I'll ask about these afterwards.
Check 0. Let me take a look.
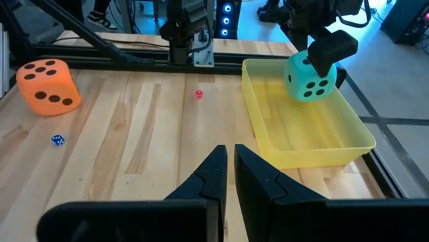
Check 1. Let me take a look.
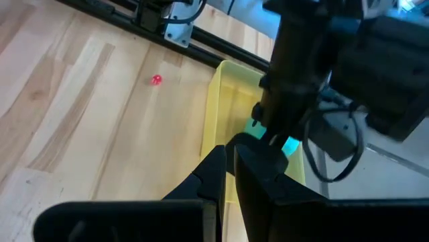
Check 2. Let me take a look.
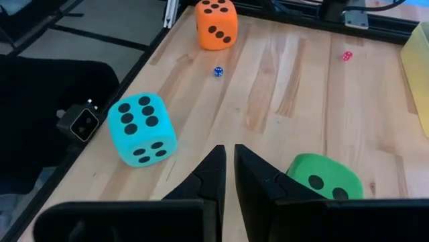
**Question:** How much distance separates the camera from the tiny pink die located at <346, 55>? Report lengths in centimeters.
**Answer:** 46.3

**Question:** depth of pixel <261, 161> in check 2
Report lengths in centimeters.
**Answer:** 8.6

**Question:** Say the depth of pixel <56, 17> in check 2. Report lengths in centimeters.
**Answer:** 204.5

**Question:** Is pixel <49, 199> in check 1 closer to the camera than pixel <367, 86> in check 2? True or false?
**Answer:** True.

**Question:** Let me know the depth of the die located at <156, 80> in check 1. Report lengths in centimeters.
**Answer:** 39.7

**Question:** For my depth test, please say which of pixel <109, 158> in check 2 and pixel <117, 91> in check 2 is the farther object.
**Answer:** pixel <117, 91> in check 2

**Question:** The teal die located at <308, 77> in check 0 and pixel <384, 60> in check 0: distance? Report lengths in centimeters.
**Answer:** 266.9

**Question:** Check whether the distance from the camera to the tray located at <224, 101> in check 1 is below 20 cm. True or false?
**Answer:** False.

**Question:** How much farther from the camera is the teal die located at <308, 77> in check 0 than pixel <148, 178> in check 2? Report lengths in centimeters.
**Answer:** 7.5

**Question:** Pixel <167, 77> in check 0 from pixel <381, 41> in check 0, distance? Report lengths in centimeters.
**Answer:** 321.2

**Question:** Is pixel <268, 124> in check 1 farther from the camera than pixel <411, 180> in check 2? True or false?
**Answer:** False.

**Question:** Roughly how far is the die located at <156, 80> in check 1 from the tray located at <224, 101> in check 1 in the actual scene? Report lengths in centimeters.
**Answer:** 14.6

